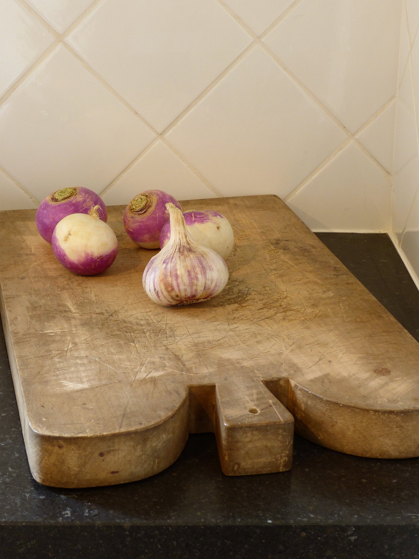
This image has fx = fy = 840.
In reality, the garlic bulb near [183, 268] is 2.2 inches wide.
From where the picture was taken, the purple top turnip near [205, 231] is about 24.8 inches away.
The physical length of the purple top turnip near [205, 231] comes to roughly 2.1 inches.
